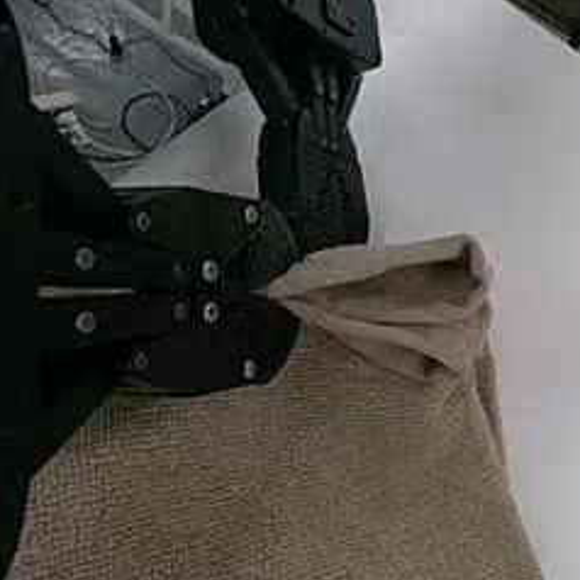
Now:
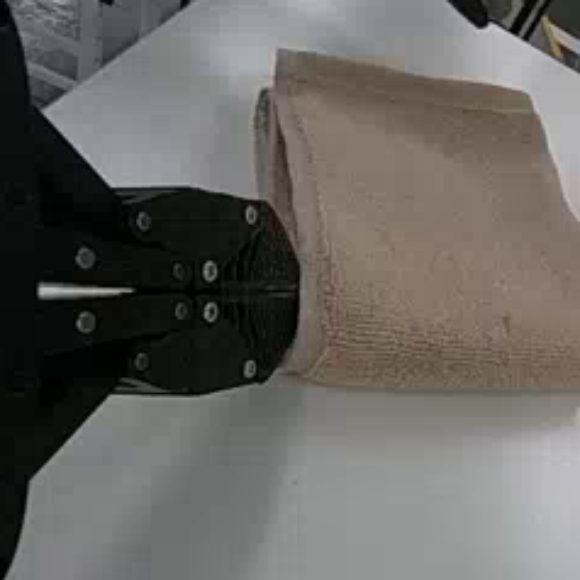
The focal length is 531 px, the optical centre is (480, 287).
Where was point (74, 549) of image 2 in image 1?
out of view
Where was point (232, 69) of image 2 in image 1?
hidden
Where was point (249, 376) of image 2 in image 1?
on the gripper
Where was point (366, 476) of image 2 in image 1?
out of view
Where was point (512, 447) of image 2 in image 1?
out of view
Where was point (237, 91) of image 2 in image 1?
hidden
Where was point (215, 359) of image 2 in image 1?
on the gripper
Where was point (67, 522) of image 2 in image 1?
out of view
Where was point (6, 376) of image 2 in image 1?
on the gripper
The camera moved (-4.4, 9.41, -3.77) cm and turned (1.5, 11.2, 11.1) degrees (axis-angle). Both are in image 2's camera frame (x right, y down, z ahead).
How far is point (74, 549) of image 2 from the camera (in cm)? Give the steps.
Same point in image 1: out of view, so can't triangulate
Depth ≈ 13.7 cm
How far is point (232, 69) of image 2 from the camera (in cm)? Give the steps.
Same point in image 1: hidden, so can't triangulate
Depth ≈ 32.6 cm
